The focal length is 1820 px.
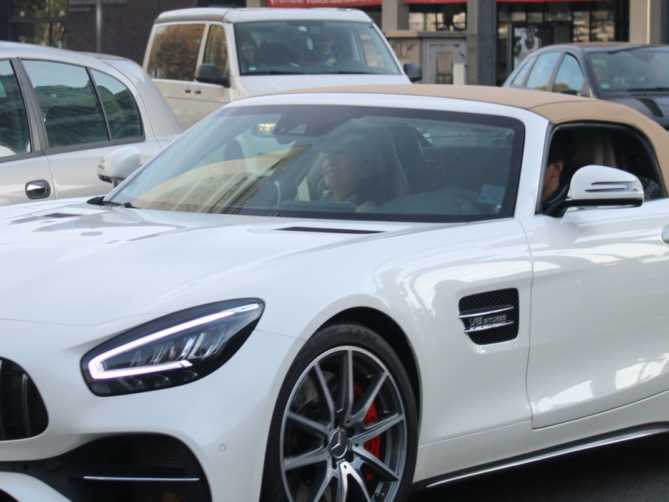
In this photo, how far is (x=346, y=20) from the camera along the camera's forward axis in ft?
65.4

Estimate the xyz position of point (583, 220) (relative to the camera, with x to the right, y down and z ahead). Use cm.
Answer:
(85, -10, 620)

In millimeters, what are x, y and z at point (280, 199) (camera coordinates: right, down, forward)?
(-178, -172, 6048)

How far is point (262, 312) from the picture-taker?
16.3 ft

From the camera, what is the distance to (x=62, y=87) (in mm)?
9473

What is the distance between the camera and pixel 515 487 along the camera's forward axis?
6521 mm

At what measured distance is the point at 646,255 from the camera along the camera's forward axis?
21.1ft

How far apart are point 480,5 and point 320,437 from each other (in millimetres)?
22225

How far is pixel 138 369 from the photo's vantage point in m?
4.76

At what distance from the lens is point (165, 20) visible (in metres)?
21.5

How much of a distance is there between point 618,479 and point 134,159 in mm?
2181

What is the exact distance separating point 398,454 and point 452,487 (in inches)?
47.2

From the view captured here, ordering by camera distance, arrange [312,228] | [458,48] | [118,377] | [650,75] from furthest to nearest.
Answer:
[458,48] → [650,75] → [312,228] → [118,377]

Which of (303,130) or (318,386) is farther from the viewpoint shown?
(303,130)

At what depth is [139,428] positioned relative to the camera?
4712 millimetres

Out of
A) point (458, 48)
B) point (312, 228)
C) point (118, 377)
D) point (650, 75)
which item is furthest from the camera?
point (458, 48)

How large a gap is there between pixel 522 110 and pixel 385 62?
13010 millimetres

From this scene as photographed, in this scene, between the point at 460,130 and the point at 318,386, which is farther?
the point at 460,130

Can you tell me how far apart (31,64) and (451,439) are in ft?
14.8

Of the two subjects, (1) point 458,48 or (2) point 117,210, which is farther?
(1) point 458,48

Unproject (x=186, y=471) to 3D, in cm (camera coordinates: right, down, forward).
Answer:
(-39, 58, 477)

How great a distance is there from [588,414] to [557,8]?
156 ft

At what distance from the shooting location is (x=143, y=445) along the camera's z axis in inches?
189
